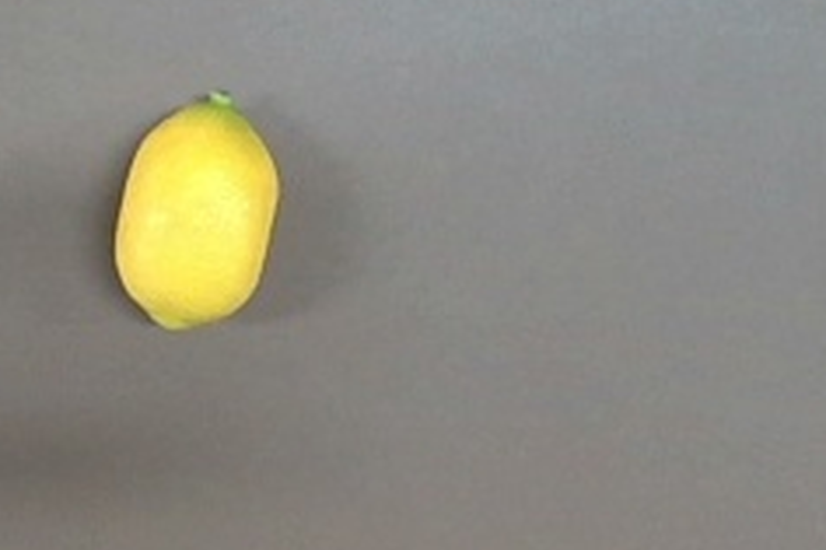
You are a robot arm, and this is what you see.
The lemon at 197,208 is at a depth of 51.0 centimetres.
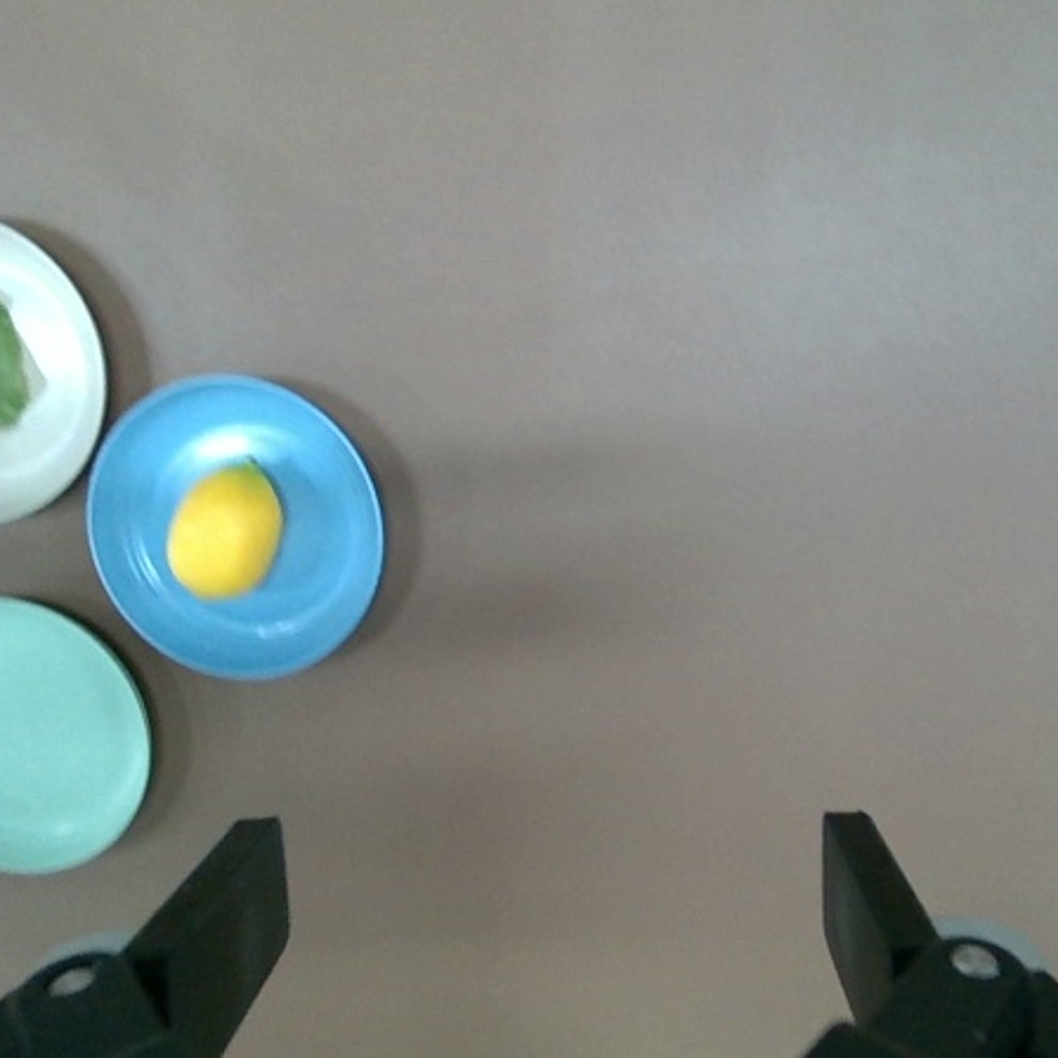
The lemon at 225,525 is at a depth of 54.9 centimetres.
